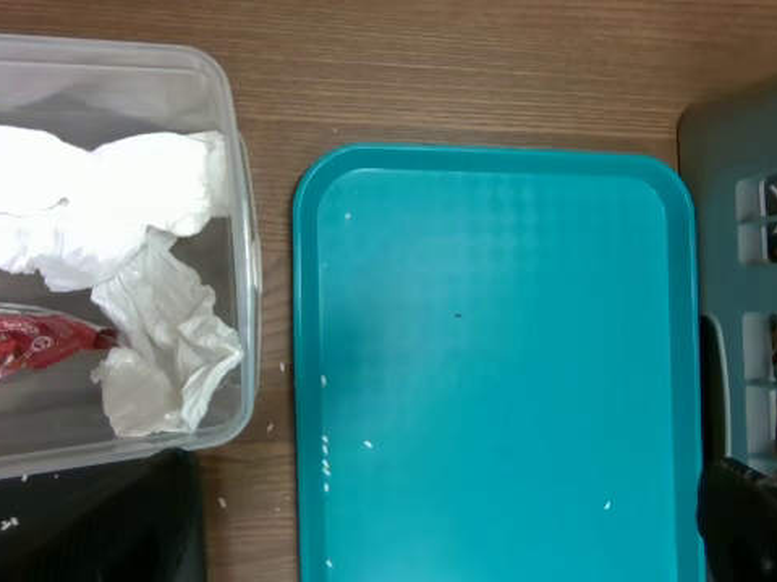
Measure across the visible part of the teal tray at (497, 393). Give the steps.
Real span ~ 30.3 cm
Opposite edges: (296, 365), (696, 362)
Apparent span = sqrt((696 - 296)**2 + (365 - 362)**2) = 400 px
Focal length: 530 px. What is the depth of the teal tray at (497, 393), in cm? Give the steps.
Distance = focal length * real span / apparent span = 530 * 30.3 / 400 = 40.1 cm
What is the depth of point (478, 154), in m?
0.38
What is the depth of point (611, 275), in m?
0.41
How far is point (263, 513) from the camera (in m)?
0.34
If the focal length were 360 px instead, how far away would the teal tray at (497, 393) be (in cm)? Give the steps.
Distance = focal length * real span / apparent span = 360 * 30.3 / 400 = 27.3 cm
